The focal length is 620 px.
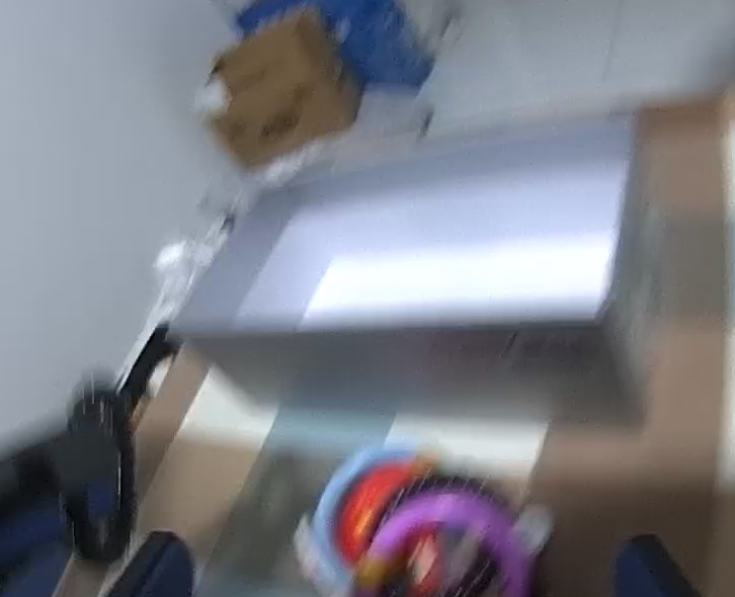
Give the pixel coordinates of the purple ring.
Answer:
(440, 579)

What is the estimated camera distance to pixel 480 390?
0.661 ft

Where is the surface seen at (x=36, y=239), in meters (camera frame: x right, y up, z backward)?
(-0.564, 0.114, -0.961)

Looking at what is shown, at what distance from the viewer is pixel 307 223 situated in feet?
1.037

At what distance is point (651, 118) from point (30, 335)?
0.981 meters

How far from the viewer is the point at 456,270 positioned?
27.8 centimetres

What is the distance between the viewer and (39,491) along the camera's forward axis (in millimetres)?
130

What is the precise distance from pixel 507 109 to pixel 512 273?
101.1 cm

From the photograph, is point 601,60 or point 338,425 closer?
point 338,425

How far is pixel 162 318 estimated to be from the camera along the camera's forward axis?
1.139m

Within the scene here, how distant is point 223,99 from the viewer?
3.710 feet

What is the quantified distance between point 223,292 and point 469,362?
0.132 meters

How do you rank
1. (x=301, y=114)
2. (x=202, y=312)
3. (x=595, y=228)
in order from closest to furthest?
(x=595, y=228) → (x=202, y=312) → (x=301, y=114)

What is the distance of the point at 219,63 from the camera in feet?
4.060

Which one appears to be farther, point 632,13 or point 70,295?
point 632,13

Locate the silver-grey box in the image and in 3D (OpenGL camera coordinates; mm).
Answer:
(440, 265), at (34, 15, -286)

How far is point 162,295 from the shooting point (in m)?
1.143

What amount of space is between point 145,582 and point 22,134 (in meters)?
1.069

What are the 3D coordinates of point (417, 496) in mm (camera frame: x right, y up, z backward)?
(15, -59, -181)
